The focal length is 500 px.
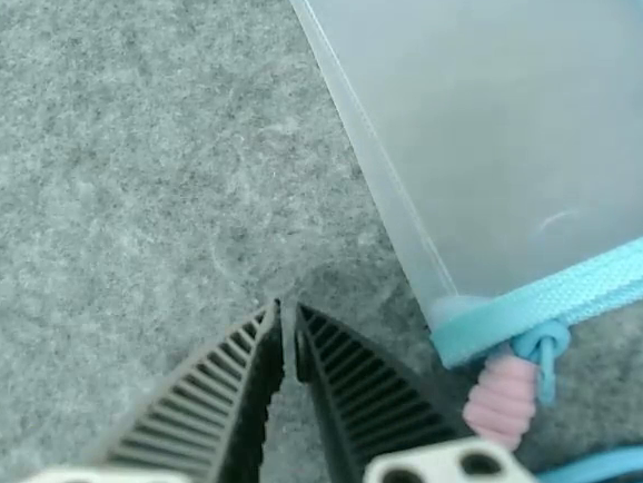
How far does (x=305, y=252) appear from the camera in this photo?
6.11 inches

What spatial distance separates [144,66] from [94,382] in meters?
0.113

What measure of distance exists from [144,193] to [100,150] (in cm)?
2.5

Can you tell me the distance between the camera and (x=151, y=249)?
0.545 ft

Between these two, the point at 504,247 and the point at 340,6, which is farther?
the point at 340,6

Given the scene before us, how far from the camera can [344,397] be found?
9.7 cm

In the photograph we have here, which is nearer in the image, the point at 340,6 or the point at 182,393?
the point at 182,393

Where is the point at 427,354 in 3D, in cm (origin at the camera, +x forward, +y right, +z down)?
(14.0, 3.0, 3.2)

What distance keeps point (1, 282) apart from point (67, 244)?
0.086 ft

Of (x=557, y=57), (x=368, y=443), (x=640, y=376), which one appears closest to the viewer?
(x=368, y=443)

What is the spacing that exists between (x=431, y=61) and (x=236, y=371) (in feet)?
0.385

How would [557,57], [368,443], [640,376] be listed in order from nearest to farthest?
[368,443]
[640,376]
[557,57]

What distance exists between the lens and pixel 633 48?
152 millimetres

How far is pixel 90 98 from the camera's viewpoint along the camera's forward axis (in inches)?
7.43

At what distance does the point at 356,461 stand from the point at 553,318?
0.219 ft

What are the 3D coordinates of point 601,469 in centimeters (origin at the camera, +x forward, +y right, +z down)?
(12.4, 7.0, 5.7)

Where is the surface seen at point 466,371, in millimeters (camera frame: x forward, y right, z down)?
(135, 39, 35)

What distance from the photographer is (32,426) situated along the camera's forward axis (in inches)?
6.20

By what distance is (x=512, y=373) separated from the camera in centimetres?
12.3

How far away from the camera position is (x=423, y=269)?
0.145m

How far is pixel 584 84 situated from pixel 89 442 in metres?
0.185

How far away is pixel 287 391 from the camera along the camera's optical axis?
0.144 metres
